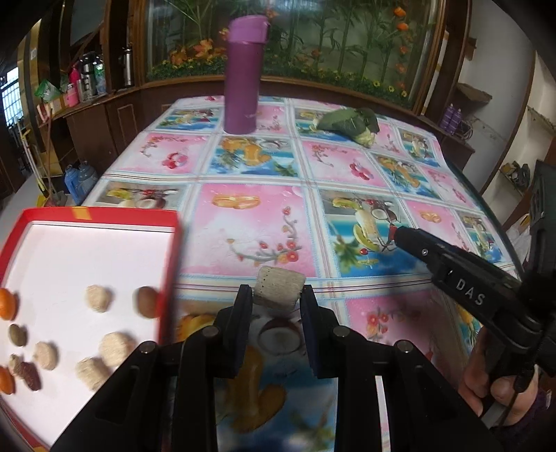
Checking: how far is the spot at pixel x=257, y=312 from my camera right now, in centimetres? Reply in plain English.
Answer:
16.2 cm.
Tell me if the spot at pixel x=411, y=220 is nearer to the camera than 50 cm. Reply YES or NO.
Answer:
YES
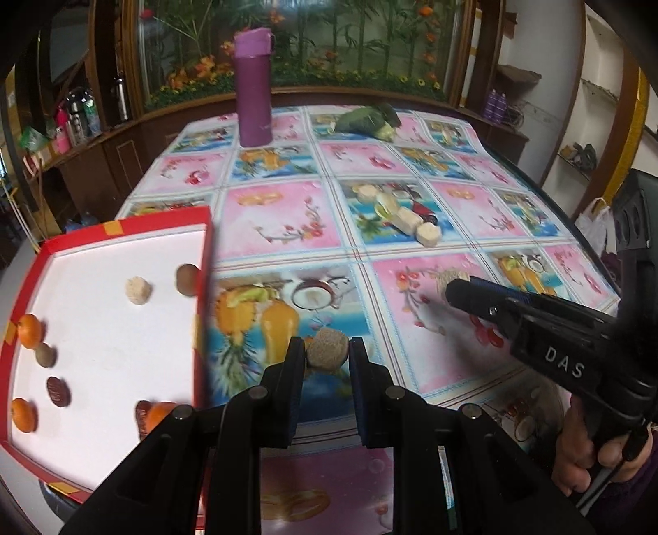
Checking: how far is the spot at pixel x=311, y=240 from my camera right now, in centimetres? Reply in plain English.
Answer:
24.9 cm.
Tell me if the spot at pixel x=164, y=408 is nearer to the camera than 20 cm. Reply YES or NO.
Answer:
YES
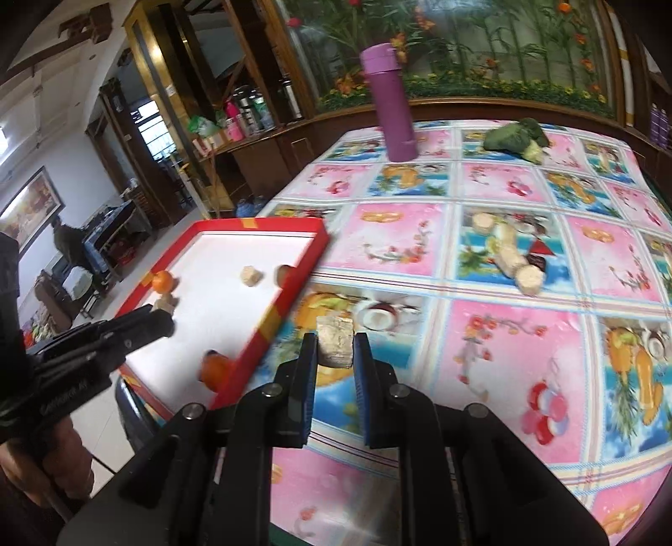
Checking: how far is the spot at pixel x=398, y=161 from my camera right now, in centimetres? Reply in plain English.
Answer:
43.9 cm.
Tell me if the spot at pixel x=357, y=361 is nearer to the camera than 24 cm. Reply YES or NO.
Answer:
YES
